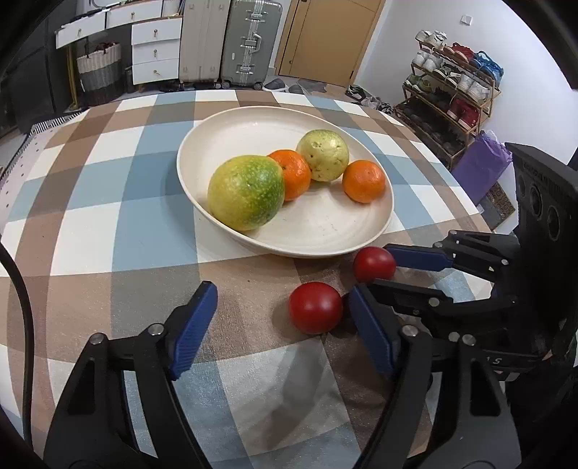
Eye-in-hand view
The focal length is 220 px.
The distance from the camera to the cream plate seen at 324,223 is 18.1 centimeters.
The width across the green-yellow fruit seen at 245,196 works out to 4.7 centimeters.
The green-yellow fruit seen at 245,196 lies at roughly 12.2 centimeters from the camera.
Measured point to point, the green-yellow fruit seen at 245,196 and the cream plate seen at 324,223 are 8.2 centimeters apart.
